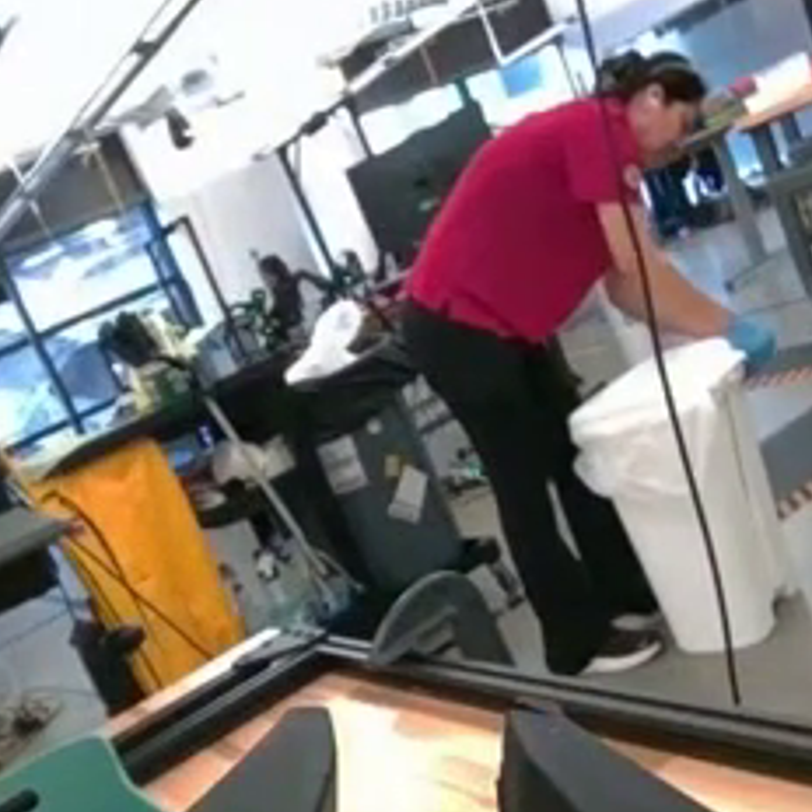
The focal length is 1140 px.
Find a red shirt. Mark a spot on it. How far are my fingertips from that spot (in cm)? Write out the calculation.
Where the fingertips would meet: pixel (430, 745), depth ≈ 10.9 cm
Red shirt: pixel (512, 264), depth ≈ 227.5 cm
Forward = object depth − fingertip depth = 227.5 − 10.9 = 216.6 cm
Right of the fingertips ≈ 37.6 cm
Down from the fingertips ≈ -59.4 cm
Total distance = √(forward² + right² + down²) = √(216.6² + 37.6² + (-59.4)²) = 227.7 cm
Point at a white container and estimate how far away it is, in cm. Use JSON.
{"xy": [621, 425], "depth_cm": 228.2}
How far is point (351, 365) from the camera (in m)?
2.987
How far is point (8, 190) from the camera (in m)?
4.841
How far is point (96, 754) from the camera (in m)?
0.656
